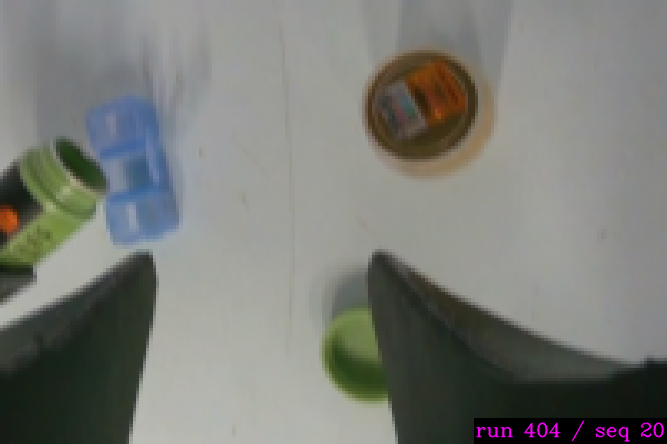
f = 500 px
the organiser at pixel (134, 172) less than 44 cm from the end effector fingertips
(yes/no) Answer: Yes
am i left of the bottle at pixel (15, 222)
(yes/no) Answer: No
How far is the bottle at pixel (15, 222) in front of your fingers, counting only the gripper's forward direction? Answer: The bottle at pixel (15, 222): 7.5 cm.
